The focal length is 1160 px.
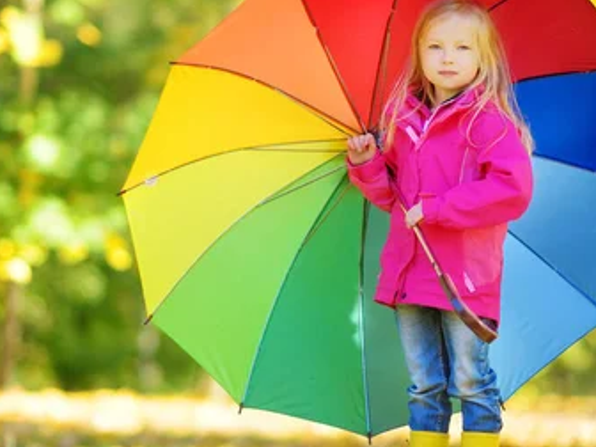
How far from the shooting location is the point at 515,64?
3.88 metres

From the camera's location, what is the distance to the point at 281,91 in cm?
374

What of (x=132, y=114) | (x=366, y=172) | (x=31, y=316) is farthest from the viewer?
(x=31, y=316)

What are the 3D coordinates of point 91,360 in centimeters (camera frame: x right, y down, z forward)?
(-309, 205, 1735)

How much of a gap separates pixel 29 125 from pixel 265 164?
20.6ft

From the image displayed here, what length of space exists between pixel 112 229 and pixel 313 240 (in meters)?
6.07

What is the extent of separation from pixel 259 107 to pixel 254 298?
65cm

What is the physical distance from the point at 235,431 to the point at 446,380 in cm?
456

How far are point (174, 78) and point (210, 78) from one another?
150mm

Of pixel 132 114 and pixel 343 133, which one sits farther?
pixel 132 114

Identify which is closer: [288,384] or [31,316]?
[288,384]

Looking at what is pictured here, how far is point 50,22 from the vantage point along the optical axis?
47.7 feet

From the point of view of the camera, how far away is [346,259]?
13.1 feet

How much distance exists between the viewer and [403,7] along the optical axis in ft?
12.4

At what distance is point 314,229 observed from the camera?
3.92 meters

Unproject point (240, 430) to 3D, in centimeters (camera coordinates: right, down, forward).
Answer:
(-41, 146, 828)

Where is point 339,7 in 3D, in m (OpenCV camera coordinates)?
(0.14, -0.71, 3.80)

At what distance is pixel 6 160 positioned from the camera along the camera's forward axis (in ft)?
33.9

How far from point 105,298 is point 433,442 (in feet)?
44.2

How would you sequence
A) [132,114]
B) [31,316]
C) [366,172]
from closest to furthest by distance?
1. [366,172]
2. [132,114]
3. [31,316]

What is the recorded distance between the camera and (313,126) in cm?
381

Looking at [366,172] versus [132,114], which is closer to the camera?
[366,172]

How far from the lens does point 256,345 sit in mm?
3940
